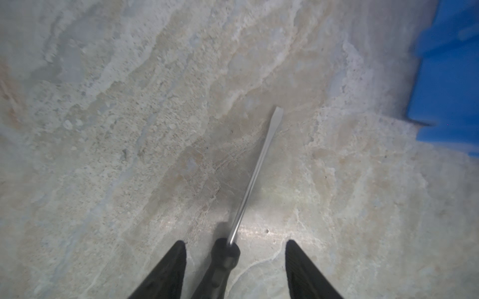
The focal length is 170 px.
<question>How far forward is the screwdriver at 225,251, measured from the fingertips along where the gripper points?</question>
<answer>The screwdriver at 225,251 is 1.7 cm ahead.</answer>
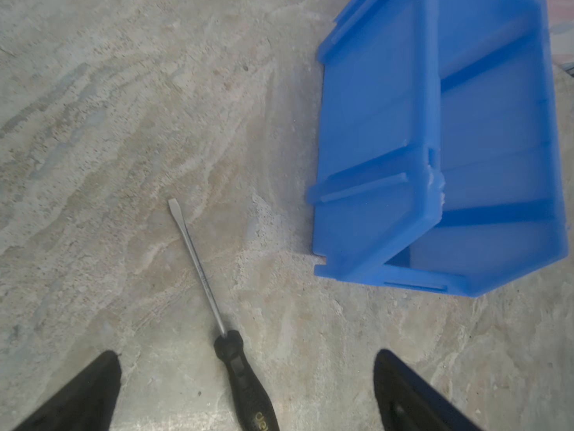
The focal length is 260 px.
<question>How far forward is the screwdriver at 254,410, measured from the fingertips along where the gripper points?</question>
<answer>The screwdriver at 254,410 is 3.9 cm ahead.</answer>
